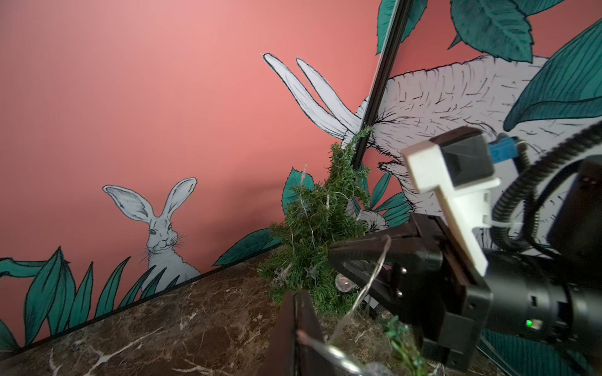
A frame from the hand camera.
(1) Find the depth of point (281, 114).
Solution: 22.6 inches
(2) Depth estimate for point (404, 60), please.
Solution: 26.1 inches
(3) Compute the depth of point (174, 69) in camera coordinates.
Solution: 15.3 inches
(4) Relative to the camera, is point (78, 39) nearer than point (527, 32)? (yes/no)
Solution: yes
